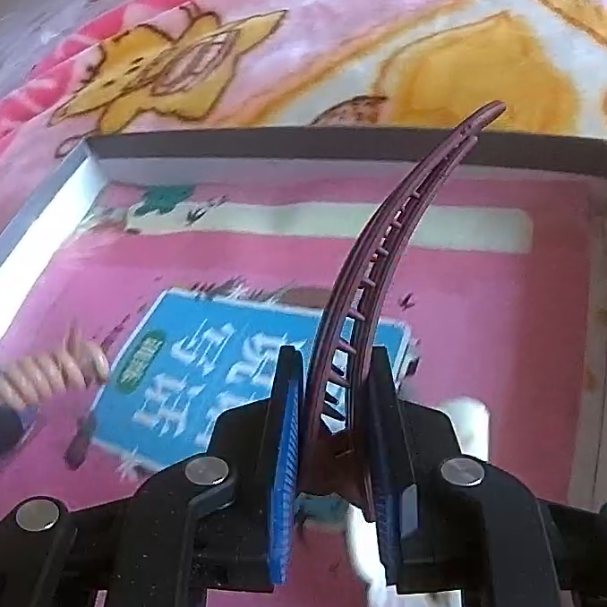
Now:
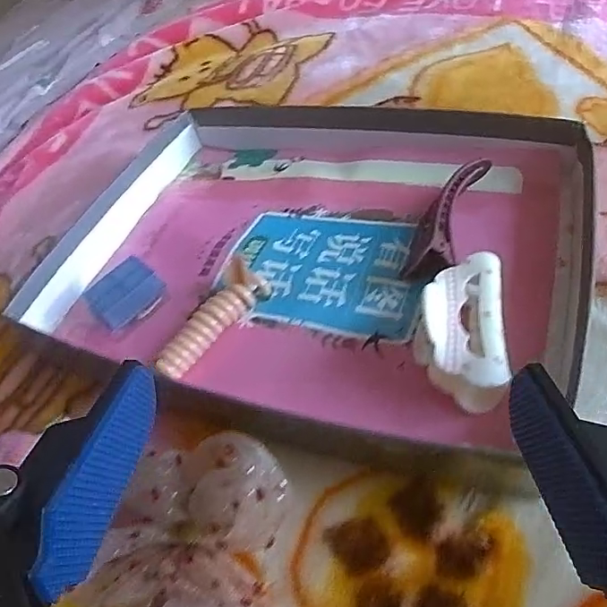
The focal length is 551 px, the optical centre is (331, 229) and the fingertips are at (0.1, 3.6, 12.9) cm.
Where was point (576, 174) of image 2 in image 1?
out of view
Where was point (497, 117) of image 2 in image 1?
[491, 137]
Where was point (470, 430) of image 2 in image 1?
out of view
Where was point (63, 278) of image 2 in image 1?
out of view
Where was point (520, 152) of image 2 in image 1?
[528, 186]
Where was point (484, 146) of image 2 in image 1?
[475, 178]
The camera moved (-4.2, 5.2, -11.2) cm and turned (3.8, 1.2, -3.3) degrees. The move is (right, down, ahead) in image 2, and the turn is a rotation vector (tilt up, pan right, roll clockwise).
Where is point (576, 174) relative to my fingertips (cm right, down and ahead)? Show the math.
Match in image 1: out of view, so can't triangulate
Depth: about 31.8 cm
Right of the camera: about 15.3 cm
Down from the camera: about -3.5 cm
Offset = (right, down, depth) - fingertips = (15.3, -3.5, 31.8) - (0.1, 3.6, 12.9) = (15.2, -7.1, 18.9) cm
Between the fingers? no
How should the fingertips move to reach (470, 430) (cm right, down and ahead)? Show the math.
Match in image 1: out of view, so can't triangulate
Depth: about 22.3 cm
Right of the camera: about 6.1 cm
Down from the camera: about 8.7 cm
Offset = (right, down, depth) - fingertips = (6.1, 8.7, 22.3) - (0.1, 3.6, 12.9) = (6.0, 5.1, 9.4) cm
Between the fingers? no
